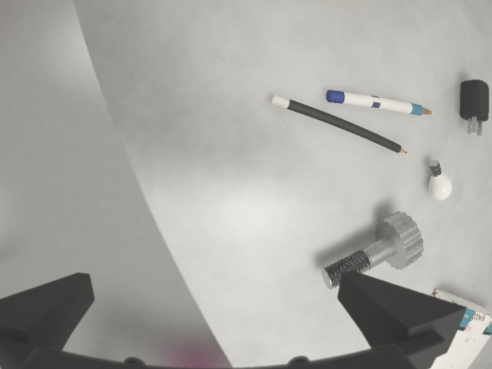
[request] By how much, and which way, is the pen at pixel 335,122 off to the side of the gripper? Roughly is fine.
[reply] Right by 9 centimetres.
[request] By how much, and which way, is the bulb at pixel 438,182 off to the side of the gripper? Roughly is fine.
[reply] Right by 21 centimetres.
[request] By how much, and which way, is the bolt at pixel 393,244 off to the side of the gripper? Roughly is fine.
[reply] Right by 15 centimetres.
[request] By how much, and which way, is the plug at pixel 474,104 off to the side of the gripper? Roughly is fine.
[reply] Right by 26 centimetres.
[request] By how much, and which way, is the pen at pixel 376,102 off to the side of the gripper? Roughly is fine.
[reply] Right by 13 centimetres.
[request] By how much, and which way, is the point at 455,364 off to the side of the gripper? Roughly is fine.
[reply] Right by 34 centimetres.
